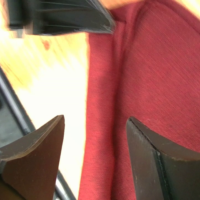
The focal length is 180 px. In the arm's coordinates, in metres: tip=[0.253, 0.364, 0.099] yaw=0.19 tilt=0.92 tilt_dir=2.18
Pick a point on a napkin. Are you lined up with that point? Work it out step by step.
Napkin: at (190, 83)
Where the gripper would land if it went straight down: (126, 108)
Error right in the image ≈ 0.070 m
Error up in the image ≈ 0.030 m
Image right, in the arm's axes = (cos(yaw), sin(yaw)) = (cos(0.19), sin(0.19)) = (0.982, 0.189)
Image up, in the arm's axes = (-sin(yaw), cos(yaw)) = (-0.189, 0.982)
Move = error right · image right + error up · image up = 0.070 · (0.982, 0.189) + 0.030 · (-0.189, 0.982) = (0.063, 0.043) m
Goal = tip + move = (0.253, 0.364) + (0.063, 0.043) = (0.316, 0.407) m
Distance to move = √(0.063² + 0.043²) = 0.076 m
Lined up (within 0.02 m)? 0.076 ≥ 0.02, so no
